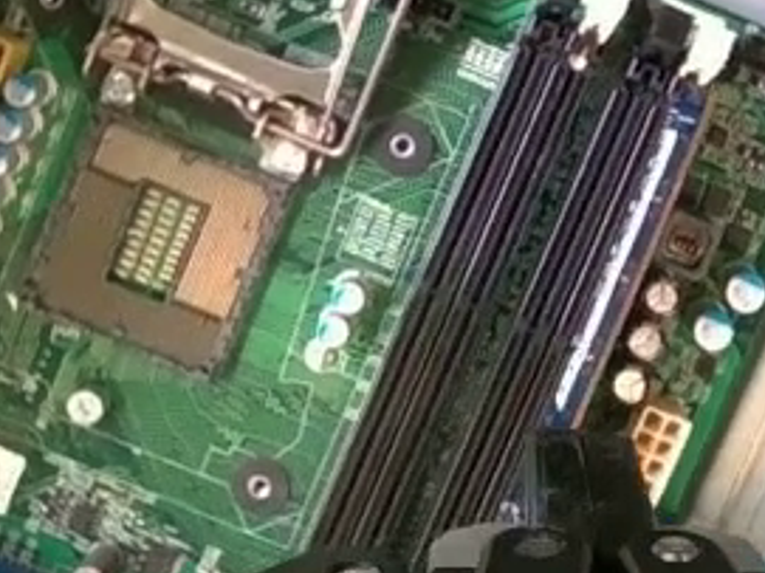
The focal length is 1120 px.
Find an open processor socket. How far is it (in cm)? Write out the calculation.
Location: (179, 238)
Endpoints: (65, 206), (255, 286)
Size in pixels = √((255 - 65)² + (286 - 206)²) = 206 px
Physical size ≈ 4.0 cm
Depth = focal length × physical size / size in pixels = 1120 × 4.0 / 206 = 21.7 cm
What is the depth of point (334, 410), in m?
0.225
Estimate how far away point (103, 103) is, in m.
0.219
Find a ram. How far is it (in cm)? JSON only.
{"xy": [642, 210], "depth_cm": 20.5}
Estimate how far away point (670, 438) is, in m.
0.216
